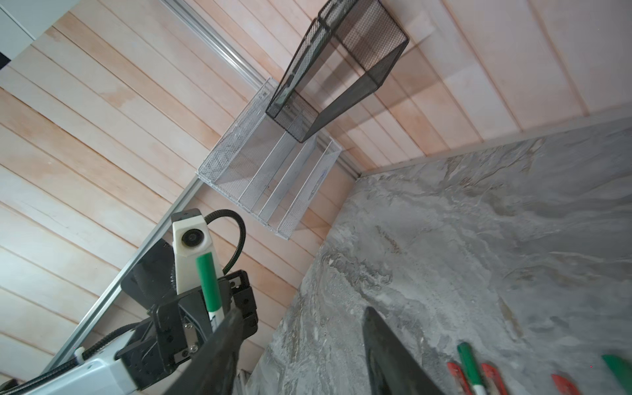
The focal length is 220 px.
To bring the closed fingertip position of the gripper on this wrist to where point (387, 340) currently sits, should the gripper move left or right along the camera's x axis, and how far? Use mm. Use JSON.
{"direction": "right", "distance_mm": 30}

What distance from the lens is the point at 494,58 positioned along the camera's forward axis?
14.02 inches

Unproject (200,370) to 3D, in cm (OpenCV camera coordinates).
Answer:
(-2.8, 4.6, 6.1)

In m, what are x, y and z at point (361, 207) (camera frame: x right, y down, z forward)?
(0.186, 0.039, 0.670)

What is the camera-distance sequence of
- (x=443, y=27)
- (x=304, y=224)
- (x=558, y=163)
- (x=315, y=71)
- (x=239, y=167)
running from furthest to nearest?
1. (x=304, y=224)
2. (x=239, y=167)
3. (x=315, y=71)
4. (x=443, y=27)
5. (x=558, y=163)

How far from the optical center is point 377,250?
0.510m

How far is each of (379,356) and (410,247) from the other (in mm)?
411

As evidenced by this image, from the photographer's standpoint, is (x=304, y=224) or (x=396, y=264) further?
(x=304, y=224)

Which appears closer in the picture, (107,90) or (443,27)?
(443,27)

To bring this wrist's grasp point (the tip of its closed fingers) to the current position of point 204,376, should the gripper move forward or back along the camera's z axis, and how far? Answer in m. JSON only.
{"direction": "back", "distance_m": 0.035}

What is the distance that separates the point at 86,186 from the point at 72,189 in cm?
3.1

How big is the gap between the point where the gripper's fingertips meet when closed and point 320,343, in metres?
0.470

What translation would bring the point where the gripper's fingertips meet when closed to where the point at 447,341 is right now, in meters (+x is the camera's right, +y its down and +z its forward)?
(0.201, 0.137, 0.204)

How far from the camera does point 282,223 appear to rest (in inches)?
24.88

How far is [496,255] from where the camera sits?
311 millimetres

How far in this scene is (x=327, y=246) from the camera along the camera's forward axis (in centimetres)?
70.7

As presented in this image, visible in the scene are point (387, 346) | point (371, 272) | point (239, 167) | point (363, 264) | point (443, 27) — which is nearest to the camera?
point (387, 346)

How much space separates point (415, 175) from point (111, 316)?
859 mm

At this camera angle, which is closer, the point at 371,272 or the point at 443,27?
the point at 443,27

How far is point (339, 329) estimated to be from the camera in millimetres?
464

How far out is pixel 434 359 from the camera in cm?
29.9

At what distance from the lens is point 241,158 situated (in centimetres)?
66.4

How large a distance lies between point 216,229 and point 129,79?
0.469m

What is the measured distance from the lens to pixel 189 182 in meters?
0.664

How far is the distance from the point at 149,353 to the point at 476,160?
0.610 m

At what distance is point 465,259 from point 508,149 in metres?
0.209

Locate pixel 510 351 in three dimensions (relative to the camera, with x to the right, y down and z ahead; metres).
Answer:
(0.236, 0.165, 0.246)
